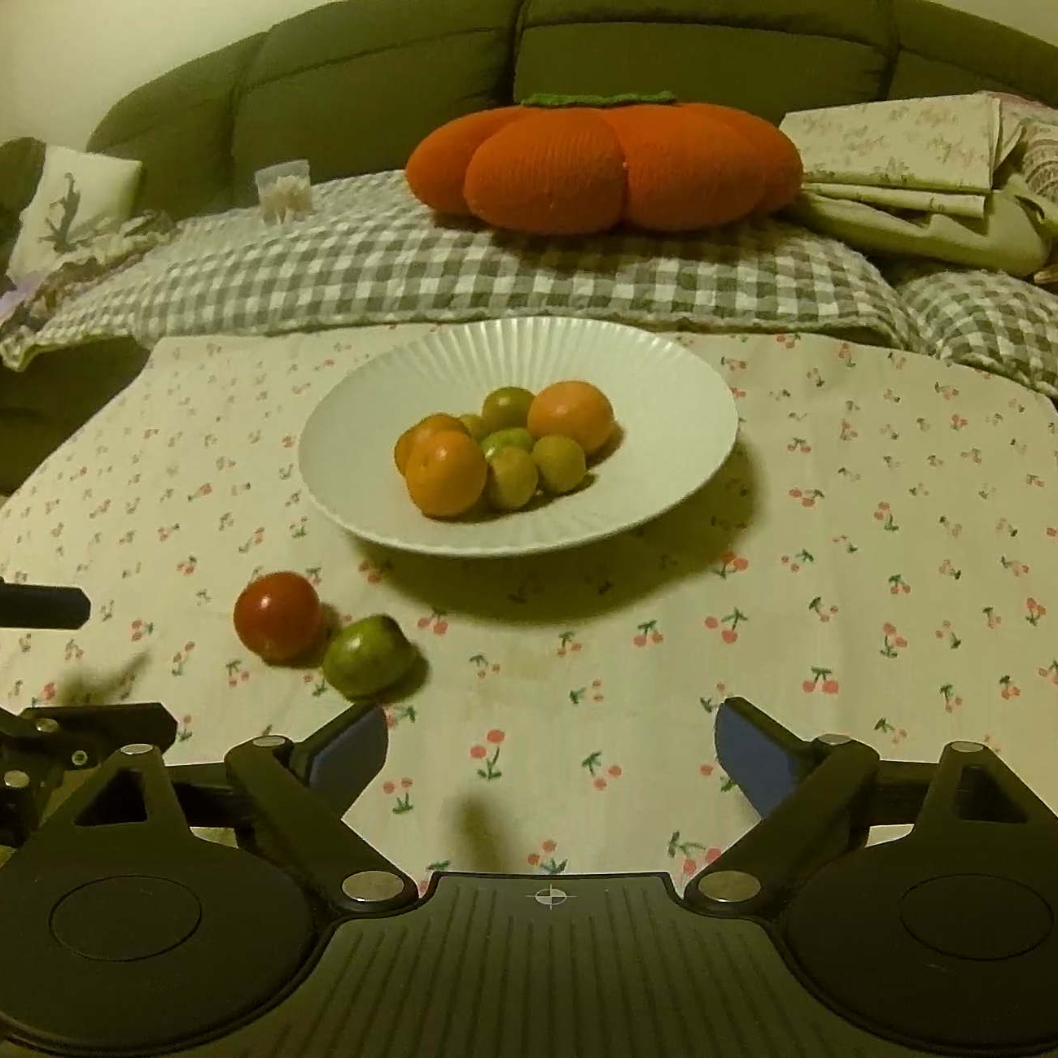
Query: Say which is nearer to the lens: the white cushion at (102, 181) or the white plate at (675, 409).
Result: white plate
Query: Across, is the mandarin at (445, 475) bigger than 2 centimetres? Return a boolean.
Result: true
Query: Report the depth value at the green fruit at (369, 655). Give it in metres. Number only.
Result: 0.206
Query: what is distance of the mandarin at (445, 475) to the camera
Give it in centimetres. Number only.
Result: 23.5
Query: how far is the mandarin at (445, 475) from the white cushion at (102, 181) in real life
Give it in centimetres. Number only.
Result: 133.5
